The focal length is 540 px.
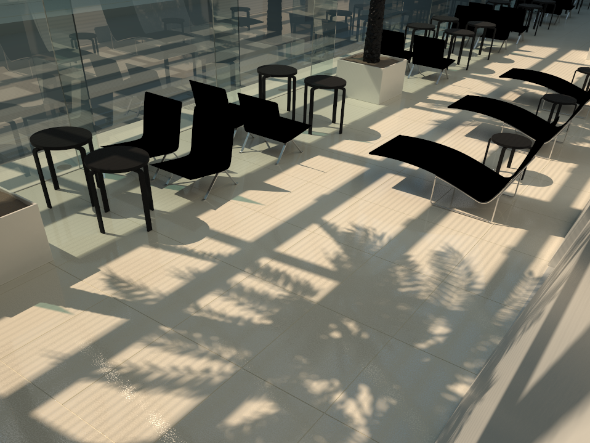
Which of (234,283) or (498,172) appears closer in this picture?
(234,283)

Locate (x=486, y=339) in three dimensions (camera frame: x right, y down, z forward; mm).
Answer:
(1748, 1065, 4758)

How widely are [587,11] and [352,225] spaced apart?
68.2 feet

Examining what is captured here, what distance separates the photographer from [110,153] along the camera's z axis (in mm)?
6192

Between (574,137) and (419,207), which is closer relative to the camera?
(419,207)

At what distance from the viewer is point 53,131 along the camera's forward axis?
22.0ft

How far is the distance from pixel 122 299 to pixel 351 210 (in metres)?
3.10

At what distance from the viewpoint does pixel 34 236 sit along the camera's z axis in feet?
17.7

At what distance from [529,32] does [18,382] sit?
59.9 feet

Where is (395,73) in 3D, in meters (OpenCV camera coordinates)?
(1.95, -2.81, 11.02)

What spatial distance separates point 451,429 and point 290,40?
30.2 feet

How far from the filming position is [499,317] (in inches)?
199

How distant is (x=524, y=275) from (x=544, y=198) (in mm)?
2132

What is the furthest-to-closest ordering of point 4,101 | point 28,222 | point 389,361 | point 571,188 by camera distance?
1. point 571,188
2. point 4,101
3. point 28,222
4. point 389,361

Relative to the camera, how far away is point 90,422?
3.77 metres

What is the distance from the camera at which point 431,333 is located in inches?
190

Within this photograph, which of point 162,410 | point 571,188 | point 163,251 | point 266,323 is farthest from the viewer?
point 571,188

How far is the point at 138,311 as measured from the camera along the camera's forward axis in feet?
16.3

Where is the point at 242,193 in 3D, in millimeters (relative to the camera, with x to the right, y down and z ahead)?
(-690, -355, 7235)

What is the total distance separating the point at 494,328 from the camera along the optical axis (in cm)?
491

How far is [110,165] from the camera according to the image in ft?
19.4

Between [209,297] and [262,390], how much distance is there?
1353 millimetres

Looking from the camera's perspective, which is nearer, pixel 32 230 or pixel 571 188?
pixel 32 230
